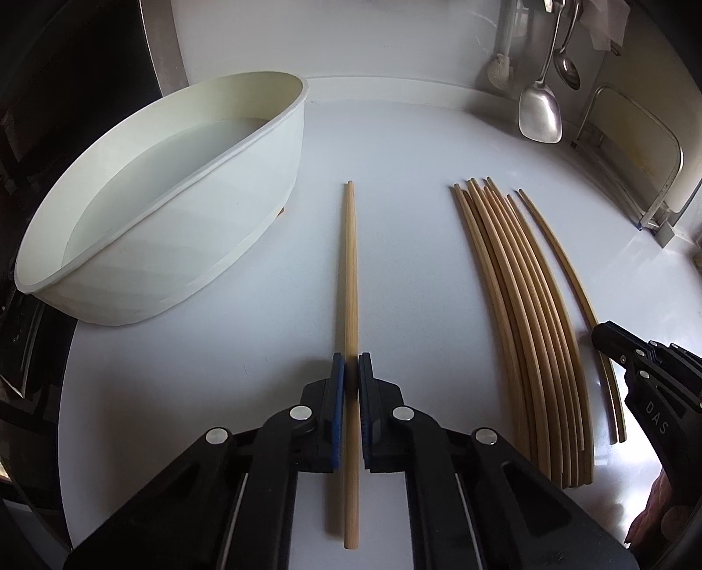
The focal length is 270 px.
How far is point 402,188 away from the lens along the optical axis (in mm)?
207

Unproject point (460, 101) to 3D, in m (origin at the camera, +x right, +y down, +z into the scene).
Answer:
(0.171, -0.299, 0.317)

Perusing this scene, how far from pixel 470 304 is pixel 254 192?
0.139 metres

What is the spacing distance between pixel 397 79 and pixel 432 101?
64mm

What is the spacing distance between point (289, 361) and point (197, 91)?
1.052 feet

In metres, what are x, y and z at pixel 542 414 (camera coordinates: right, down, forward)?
(0.103, 0.065, 0.106)

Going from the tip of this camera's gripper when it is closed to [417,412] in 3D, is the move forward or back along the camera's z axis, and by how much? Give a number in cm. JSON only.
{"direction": "back", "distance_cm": 5.4}

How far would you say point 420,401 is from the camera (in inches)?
4.85

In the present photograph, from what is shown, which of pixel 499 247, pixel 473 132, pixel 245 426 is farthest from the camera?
pixel 473 132

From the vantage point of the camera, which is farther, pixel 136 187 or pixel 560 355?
pixel 136 187

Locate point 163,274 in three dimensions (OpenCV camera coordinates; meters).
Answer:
(-0.093, -0.009, 0.110)

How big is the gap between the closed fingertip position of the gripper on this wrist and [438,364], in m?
0.047

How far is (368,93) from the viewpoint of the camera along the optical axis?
12.45 inches

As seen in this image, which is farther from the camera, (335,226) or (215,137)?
(215,137)

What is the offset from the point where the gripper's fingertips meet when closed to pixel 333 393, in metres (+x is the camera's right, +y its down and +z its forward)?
(-0.006, 0.001, -0.041)

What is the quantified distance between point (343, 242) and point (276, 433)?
0.434 ft

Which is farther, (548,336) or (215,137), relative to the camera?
(215,137)

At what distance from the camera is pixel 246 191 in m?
0.121

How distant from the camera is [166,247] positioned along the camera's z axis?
0.328ft

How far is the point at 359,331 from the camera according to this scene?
0.143 metres

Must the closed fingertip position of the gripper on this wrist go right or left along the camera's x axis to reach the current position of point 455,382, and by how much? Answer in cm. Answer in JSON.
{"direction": "right", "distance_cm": 5.5}

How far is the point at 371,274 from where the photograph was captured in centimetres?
16.2

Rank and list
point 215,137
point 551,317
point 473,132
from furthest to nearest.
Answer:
point 473,132 → point 215,137 → point 551,317

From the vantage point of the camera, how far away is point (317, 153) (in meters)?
0.237

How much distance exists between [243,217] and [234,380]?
0.087m

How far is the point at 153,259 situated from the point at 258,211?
0.065m

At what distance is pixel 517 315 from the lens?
13.9 centimetres
